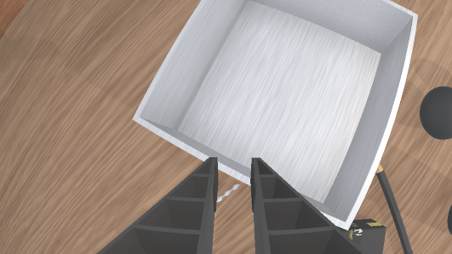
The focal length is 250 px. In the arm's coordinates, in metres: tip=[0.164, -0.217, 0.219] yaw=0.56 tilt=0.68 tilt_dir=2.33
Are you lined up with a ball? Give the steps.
Ball: at (443, 113)
Where the gripper would land if lowered vertically: (255, 165)
Error right in the image ≈ 0.188 m
Error up in the image ≈ 0.039 m
Image right, in the arm's axes = (cos(yaw), sin(yaw)) = (cos(0.56), sin(0.56)) = (0.847, 0.531)
Image up, in the arm's axes = (-sin(yaw), cos(yaw)) = (-0.531, 0.847)
Move = error right · image right + error up · image up = 0.188 · (0.847, 0.531) + 0.039 · (-0.531, 0.847) = (0.139, 0.133) m
Goal = tip + move = (0.164, -0.217) + (0.139, 0.133) = (0.303, -0.084) m
Distance to move = √(0.139² + 0.133²) = 0.192 m
Lined up (within 0.02 m)? 0.192 ≥ 0.02, so no
